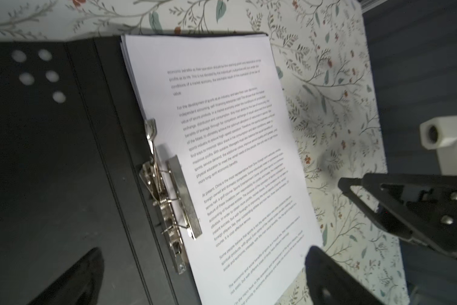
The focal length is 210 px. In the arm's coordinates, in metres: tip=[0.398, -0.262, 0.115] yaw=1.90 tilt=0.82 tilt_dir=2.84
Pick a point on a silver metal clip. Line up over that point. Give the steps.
Silver metal clip: at (170, 198)
Going straight down, the gripper lands at: (141, 223)
Gap right in the picture: about 0.025 m
Gap up in the picture: about 0.018 m
Picture right, in the arm's axes = (cos(yaw), sin(yaw)) = (cos(1.90), sin(1.90)) = (-0.323, 0.946)
Picture up, in the arm's axes = (-sin(yaw), cos(yaw)) = (-0.946, -0.323)
Move = gap right * picture right + gap up * picture up = 0.025 * (-0.323, 0.946) + 0.018 * (-0.946, -0.323) = (-0.025, 0.018) m
Goal = tip + move = (0.398, -0.262) + (-0.025, 0.018) = (0.373, -0.244) m
Distance to move = sqrt((-0.025)^2 + 0.018^2) = 0.031 m
Lined up before the move (within 0.02 m)? 0.031 >= 0.02, so no
